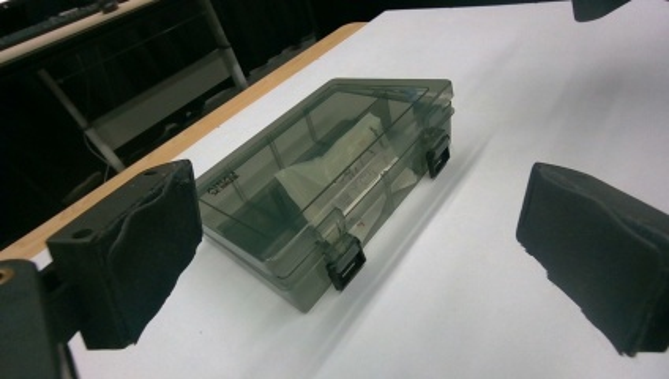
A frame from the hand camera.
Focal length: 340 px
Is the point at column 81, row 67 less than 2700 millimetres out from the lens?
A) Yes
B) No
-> A
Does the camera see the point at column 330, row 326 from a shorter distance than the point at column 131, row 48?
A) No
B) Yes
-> B
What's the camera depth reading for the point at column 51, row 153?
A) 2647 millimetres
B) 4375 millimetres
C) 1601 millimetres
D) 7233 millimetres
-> C
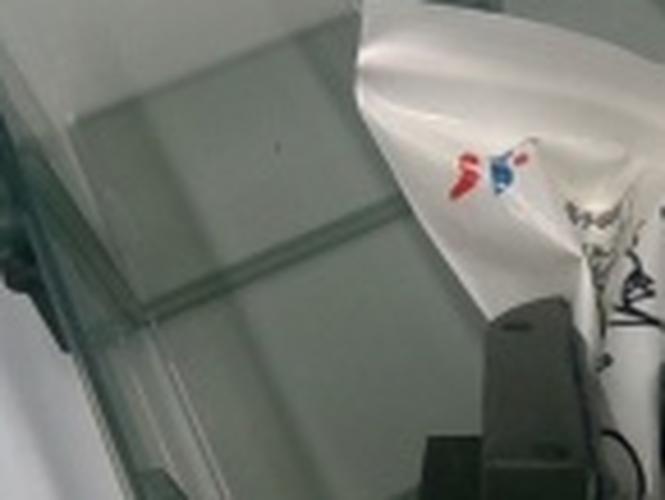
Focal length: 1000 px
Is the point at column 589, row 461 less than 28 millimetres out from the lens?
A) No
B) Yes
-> A
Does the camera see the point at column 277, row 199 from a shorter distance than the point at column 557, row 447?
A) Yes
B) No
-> B
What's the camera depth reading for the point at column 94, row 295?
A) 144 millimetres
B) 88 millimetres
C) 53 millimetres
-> A
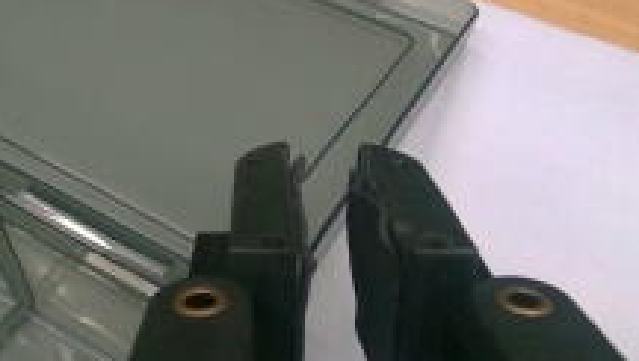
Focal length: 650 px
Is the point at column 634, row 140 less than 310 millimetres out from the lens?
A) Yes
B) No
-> A
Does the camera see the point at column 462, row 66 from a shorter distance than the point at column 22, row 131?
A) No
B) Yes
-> A
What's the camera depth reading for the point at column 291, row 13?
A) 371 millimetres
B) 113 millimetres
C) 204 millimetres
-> C
